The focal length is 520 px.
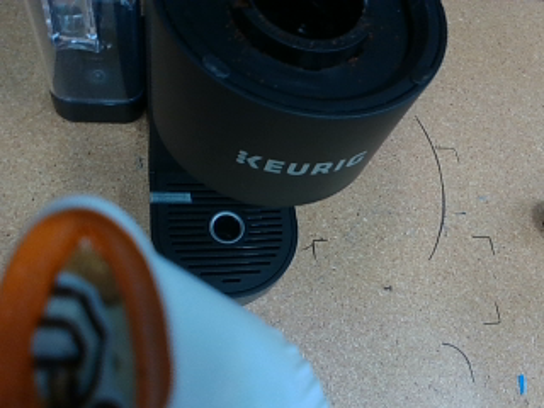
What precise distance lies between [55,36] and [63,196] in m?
0.157

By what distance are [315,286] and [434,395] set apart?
12.8cm

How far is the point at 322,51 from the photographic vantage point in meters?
0.195

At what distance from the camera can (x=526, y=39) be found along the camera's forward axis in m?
0.637

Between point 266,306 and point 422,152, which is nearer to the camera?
point 266,306

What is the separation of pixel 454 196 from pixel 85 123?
1.154ft

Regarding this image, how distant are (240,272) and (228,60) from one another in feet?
0.790

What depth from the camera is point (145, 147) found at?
462 mm

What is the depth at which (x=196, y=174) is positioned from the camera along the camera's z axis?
0.242 metres

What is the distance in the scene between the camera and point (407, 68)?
8.06 inches

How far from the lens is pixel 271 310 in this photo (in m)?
0.424

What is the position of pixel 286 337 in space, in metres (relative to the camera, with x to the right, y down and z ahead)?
(0.005, 0.107, 0.418)

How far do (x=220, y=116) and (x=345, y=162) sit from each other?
0.058 m

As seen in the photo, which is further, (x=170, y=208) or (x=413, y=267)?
(x=413, y=267)

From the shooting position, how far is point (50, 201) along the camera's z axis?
423 mm

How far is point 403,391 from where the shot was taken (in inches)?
16.55

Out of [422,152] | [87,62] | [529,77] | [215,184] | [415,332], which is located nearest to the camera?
[215,184]

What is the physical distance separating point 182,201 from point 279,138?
9.32 inches

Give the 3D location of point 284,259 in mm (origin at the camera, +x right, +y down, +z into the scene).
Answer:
(3, 45, 415)

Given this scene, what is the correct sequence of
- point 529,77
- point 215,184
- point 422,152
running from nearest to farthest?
point 215,184, point 422,152, point 529,77

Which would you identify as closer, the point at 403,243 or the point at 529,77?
the point at 403,243

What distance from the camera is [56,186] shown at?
429 mm

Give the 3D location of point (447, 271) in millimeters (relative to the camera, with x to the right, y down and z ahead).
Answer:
(152, 62, 476)
